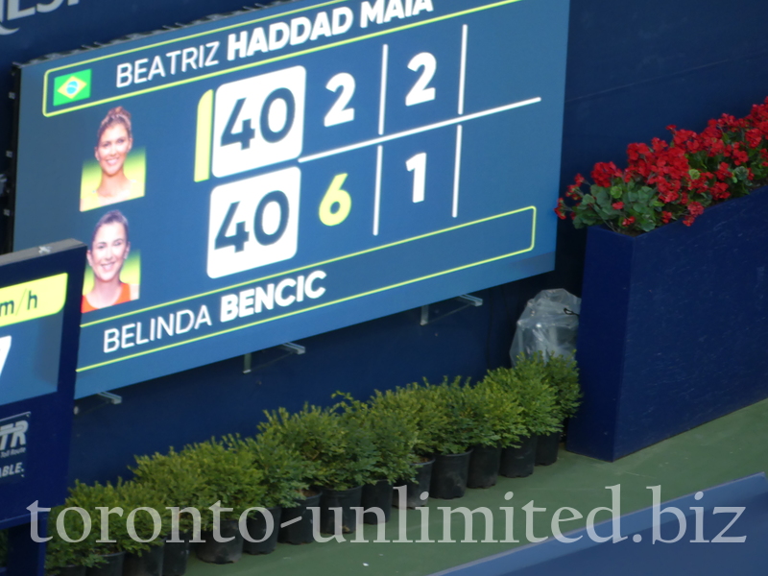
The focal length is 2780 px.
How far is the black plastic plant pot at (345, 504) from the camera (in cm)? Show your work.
Edge pixels: (344, 489), (344, 533)
True size: about 22.1 cm
Size in pixels = 533 - 489 = 44 px
Distance = focal length * true size / size in pixels = 2780 * 22.1 / 44 = 1396.3 cm
